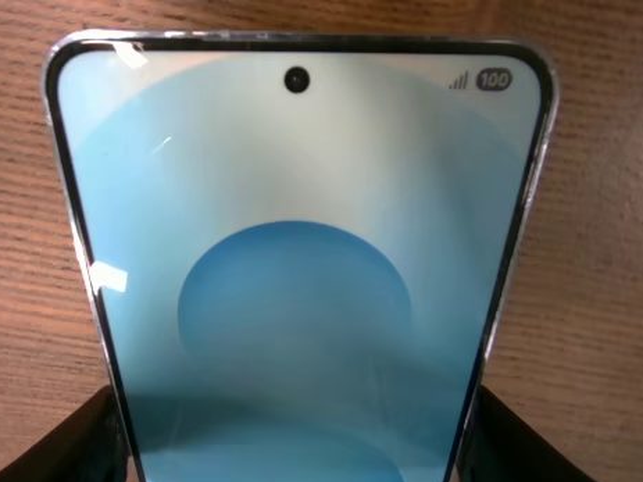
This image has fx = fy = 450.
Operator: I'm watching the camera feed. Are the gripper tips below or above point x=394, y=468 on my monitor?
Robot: above
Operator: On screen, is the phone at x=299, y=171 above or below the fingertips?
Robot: above
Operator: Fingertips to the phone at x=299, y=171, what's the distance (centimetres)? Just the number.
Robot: 5.5
